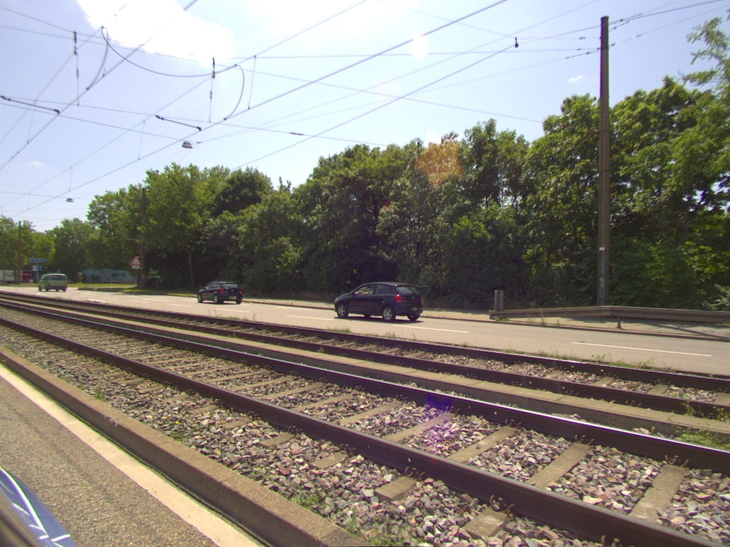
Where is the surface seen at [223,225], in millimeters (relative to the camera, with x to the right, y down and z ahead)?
(-14565, -4833, 47567)

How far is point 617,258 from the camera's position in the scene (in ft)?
61.2

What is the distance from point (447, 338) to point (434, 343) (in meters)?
1.48

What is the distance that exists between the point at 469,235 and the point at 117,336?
15.6m

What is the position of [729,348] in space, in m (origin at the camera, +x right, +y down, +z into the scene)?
(9.24, 1.84, 11.15)

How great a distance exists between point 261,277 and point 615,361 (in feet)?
106

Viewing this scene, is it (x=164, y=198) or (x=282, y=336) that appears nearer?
(x=282, y=336)

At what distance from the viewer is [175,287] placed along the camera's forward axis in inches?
2356

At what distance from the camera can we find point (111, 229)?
63548 mm

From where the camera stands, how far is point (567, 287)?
65.4 feet

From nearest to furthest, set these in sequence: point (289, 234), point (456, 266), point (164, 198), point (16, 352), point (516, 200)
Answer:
point (16, 352) → point (456, 266) → point (516, 200) → point (289, 234) → point (164, 198)

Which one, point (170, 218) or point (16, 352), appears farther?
point (170, 218)

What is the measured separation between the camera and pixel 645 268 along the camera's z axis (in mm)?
16811

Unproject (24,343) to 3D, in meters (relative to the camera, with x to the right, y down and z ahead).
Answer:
(-8.20, 1.63, 11.35)

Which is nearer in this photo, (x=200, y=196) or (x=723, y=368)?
(x=723, y=368)

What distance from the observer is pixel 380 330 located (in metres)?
15.1

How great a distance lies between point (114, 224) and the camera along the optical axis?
6160 cm

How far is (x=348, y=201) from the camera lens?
31206 mm

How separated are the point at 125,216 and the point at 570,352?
2860 inches

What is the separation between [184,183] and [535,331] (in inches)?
1827

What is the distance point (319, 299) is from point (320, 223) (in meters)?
5.64

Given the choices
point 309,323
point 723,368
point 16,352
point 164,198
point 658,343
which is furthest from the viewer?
point 164,198

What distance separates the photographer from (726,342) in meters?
11.8
